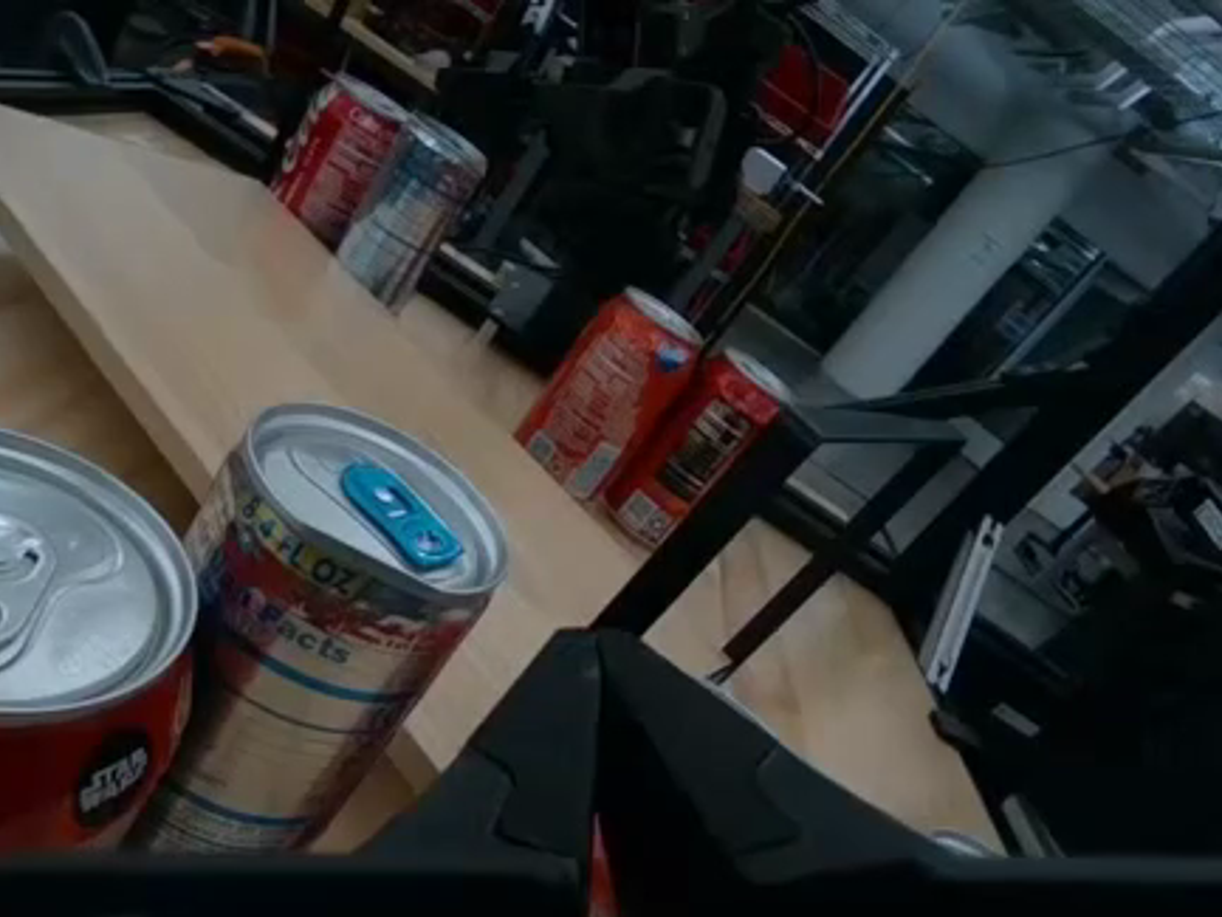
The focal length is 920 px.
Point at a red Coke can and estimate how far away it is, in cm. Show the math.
Location: (342, 142)
Endpoints: (300, 219), (371, 87)
Apparent size = √((371 − 300)² + (219 − 87)²) = 150 px
Physical size ≈ 8.8 cm
Depth = focal length × physical size / apparent size = 920 × 8.8 / 150 = 54.0 cm
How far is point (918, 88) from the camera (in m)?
4.53
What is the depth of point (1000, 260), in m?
4.58
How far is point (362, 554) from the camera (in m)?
0.14
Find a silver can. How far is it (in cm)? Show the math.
Location: (436, 167)
Endpoints: (363, 283), (454, 133)
Apparent size = √((454 − 363)² + (283 − 133)²) = 175 px
Physical size ≈ 10.0 cm
Depth = focal length × physical size / apparent size = 920 × 10.0 / 175 = 52.6 cm
